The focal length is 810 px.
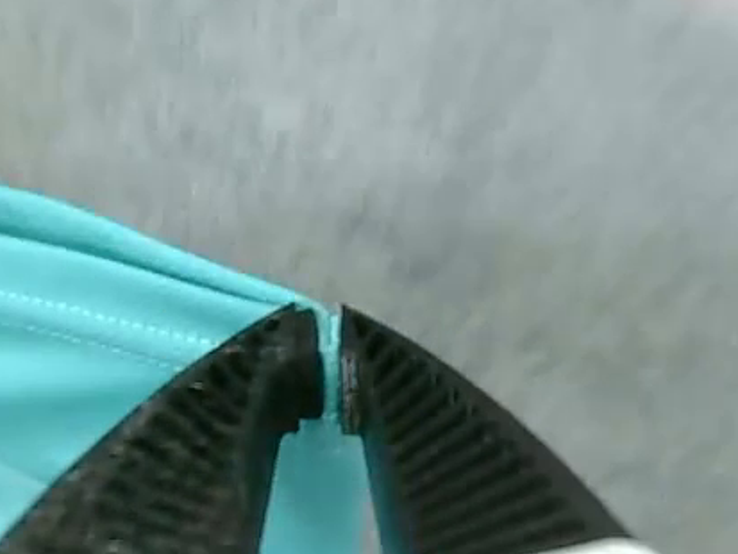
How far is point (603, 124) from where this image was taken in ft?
1.136

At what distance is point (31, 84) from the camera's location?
1.063ft

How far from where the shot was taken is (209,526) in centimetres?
9.0

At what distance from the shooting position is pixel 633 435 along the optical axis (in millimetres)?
321

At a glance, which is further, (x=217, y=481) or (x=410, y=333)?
(x=410, y=333)

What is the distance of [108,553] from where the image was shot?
85mm

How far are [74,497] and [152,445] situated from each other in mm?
11

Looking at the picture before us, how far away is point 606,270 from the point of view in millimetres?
333

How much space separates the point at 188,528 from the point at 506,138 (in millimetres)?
276

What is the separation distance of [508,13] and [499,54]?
21 mm

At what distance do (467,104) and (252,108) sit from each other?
91 millimetres

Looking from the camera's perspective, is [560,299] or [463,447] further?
[560,299]

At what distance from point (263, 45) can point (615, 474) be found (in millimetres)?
222

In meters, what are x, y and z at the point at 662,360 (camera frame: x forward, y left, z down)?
(0.329, -0.117, 0.033)

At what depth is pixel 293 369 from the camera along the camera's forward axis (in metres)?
0.123

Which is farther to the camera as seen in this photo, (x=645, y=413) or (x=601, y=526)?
(x=645, y=413)

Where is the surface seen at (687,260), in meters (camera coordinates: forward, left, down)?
(0.338, -0.132, -0.007)

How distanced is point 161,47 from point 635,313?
22.4cm

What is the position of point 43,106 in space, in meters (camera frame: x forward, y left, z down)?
(0.323, 0.131, -0.069)

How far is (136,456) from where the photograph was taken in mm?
98

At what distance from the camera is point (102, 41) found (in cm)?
33.1
